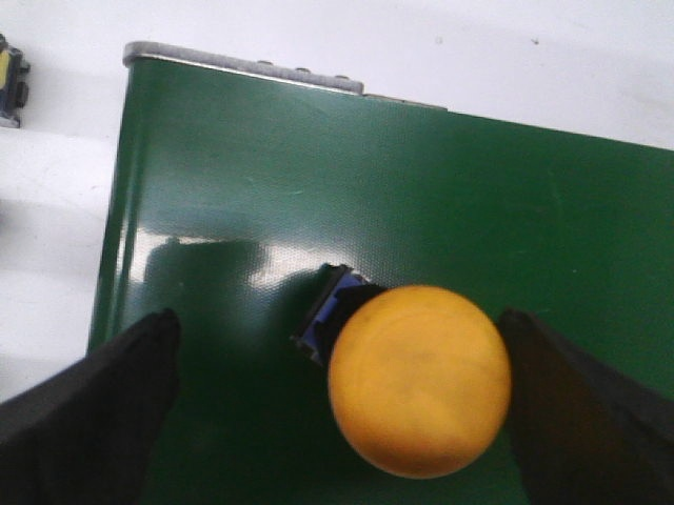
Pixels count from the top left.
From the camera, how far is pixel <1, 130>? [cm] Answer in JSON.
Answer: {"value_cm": 22}
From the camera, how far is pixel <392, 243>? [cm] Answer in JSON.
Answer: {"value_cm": 18}
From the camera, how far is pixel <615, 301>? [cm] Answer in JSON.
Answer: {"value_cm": 20}
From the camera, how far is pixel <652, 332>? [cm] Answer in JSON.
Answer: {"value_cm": 20}
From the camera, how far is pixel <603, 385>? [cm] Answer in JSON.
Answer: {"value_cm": 8}
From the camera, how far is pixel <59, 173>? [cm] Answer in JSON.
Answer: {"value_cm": 23}
